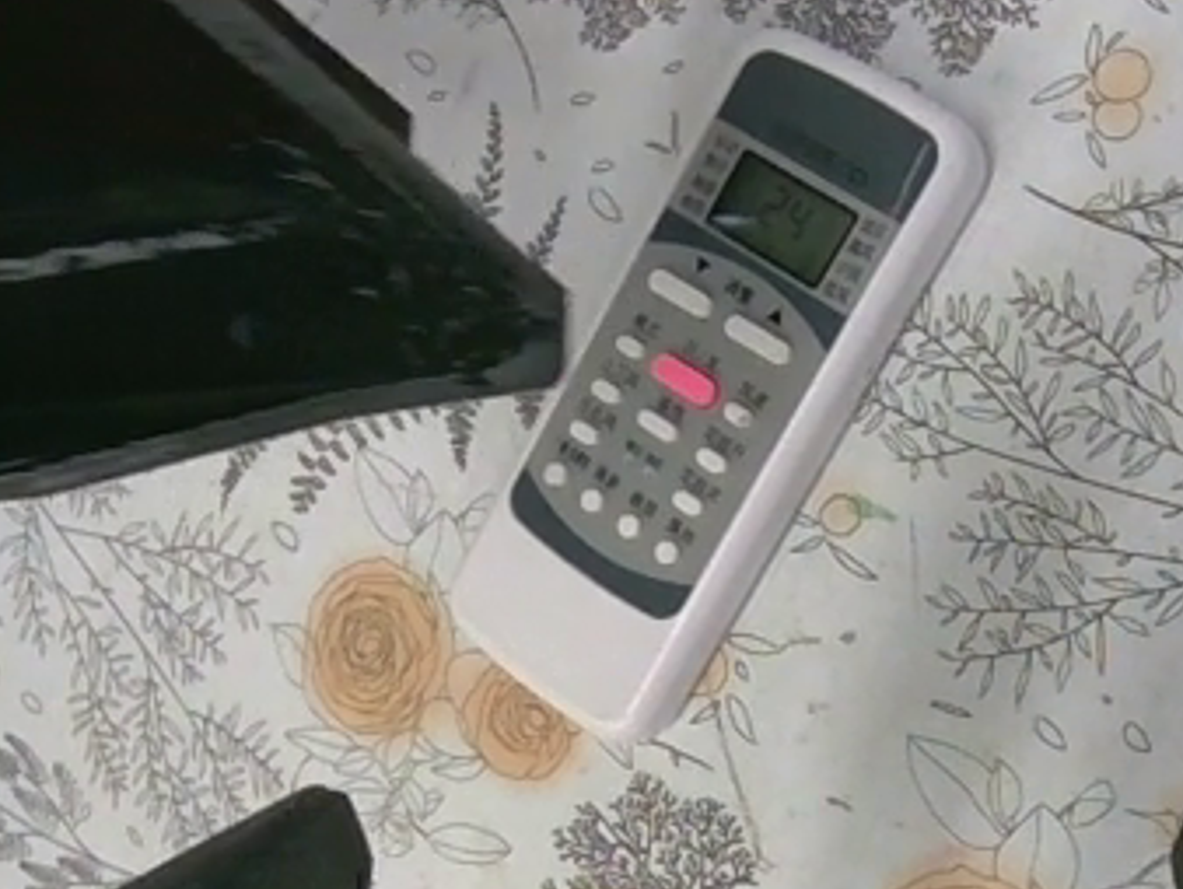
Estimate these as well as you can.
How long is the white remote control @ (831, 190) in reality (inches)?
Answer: Around 5.2 inches.
